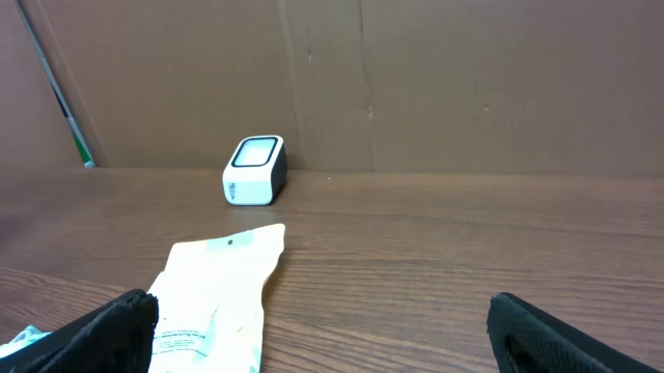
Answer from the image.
In this photo, of the scanner at pixel x=254, y=170 and the pouch at pixel x=213, y=300, the one closer to the camera is the pouch.
The estimated depth of the brown cardboard wall at pixel x=468, y=84 from the camera is 534 mm.
The distance between the lens and point x=333, y=36 is 575 mm.
The straight-line distance between the brown cardboard wall at pixel x=468, y=84 and the pouch at pixel x=213, y=300 is 480 mm.
The distance of the scanner at pixel x=254, y=170 from point x=333, y=36 is about 265 mm.
In camera coordinates, point x=98, y=148 has a depth of 970 mm.
